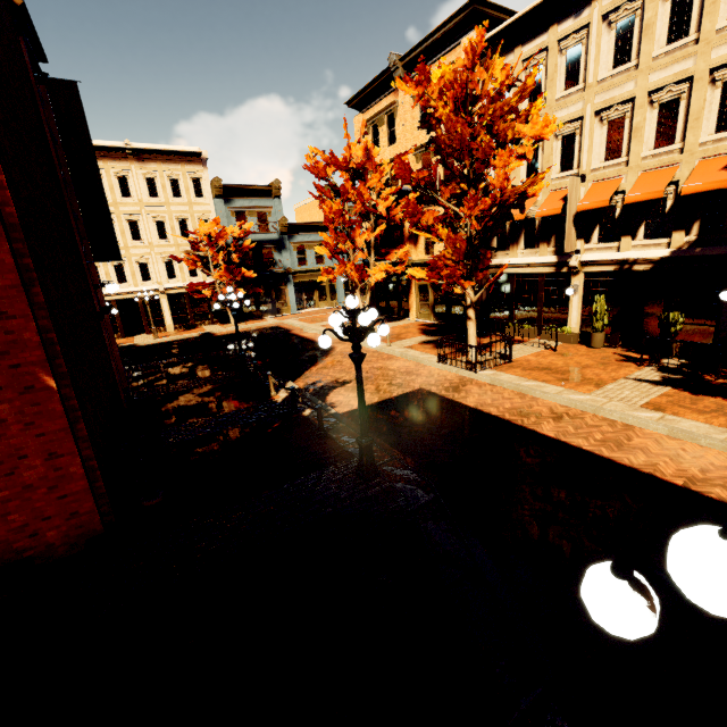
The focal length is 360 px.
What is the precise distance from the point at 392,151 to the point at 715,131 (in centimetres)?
1650

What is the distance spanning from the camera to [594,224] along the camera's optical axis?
14.8 m

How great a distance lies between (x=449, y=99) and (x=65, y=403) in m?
11.8

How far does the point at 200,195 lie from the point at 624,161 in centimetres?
2822

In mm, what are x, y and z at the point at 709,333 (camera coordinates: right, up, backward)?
(11857, 1032, -12461)

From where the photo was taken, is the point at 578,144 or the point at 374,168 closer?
the point at 578,144

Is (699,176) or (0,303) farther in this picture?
(699,176)

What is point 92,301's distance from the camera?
11391mm

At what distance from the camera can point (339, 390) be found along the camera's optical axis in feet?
43.1

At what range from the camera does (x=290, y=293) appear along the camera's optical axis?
33719 millimetres

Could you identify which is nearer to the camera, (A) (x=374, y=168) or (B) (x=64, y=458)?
(B) (x=64, y=458)

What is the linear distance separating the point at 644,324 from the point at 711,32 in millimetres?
9466

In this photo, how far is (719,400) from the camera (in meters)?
9.54

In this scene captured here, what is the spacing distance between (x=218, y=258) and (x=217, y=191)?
5.83 meters

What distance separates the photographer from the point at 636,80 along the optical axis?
12.6 metres

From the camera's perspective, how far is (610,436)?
8469 millimetres

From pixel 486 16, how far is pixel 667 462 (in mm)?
20460

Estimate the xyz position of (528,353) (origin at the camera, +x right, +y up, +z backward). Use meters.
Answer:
(6.82, 0.40, -15.00)

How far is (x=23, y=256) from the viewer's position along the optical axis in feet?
18.0

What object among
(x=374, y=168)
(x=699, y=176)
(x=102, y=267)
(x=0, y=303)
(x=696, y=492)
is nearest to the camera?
(x=0, y=303)

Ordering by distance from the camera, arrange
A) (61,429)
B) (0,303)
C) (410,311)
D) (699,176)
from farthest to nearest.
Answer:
(410,311), (699,176), (61,429), (0,303)

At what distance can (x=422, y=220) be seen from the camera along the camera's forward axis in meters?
13.1

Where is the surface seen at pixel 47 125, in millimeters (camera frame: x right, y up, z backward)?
(-9131, 6869, -10492)
